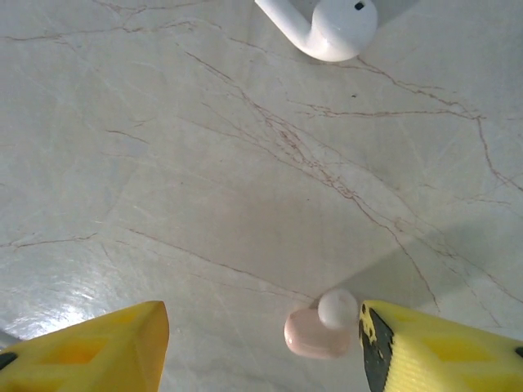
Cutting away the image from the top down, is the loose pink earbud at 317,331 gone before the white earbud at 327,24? no
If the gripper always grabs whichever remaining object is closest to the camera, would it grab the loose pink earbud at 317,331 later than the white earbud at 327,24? yes
